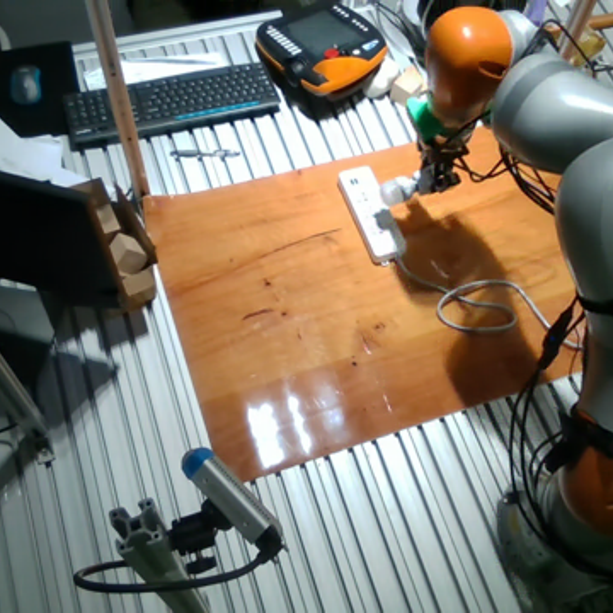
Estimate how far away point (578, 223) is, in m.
0.85
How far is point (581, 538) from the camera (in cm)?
98.8
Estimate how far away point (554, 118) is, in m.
0.95
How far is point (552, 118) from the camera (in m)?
0.95
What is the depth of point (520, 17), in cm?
113.7
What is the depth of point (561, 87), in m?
0.96
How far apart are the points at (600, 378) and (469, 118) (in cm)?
49.3
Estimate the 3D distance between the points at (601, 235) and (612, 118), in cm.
18.5
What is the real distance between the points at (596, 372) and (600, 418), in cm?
5.6
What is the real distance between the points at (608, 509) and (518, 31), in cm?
68.0
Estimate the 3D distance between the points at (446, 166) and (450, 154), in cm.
3.6
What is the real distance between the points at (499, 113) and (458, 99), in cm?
16.8
